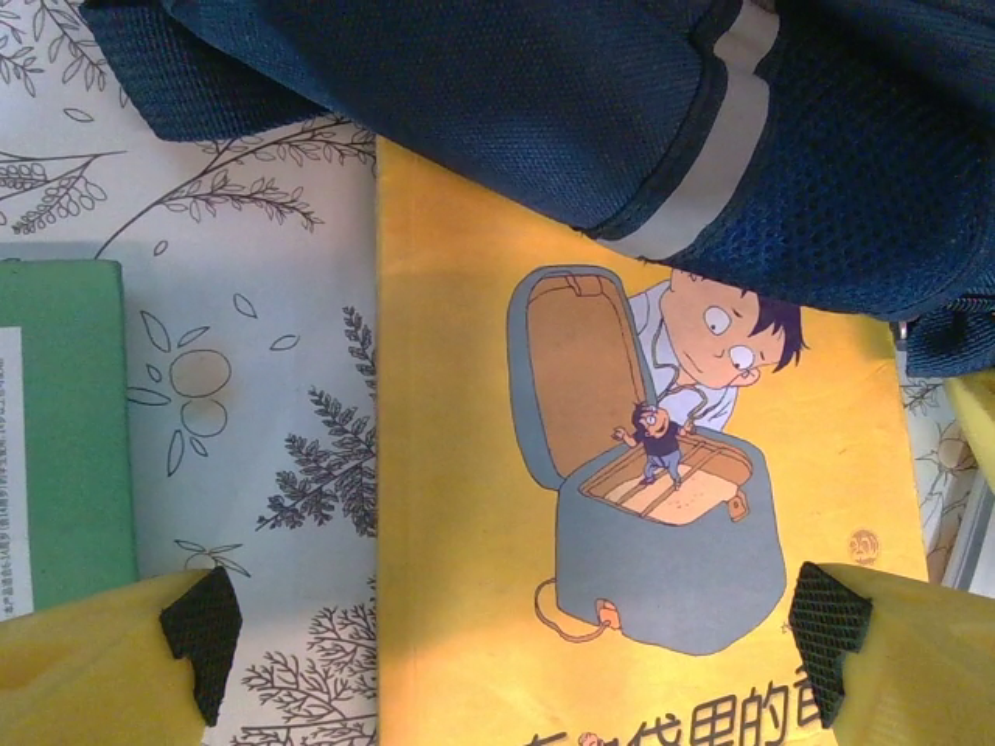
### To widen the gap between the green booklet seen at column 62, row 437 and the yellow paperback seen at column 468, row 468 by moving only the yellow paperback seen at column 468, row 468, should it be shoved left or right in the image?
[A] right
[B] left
[A] right

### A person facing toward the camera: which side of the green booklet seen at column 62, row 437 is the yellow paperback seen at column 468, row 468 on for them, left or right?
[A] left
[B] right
[A] left

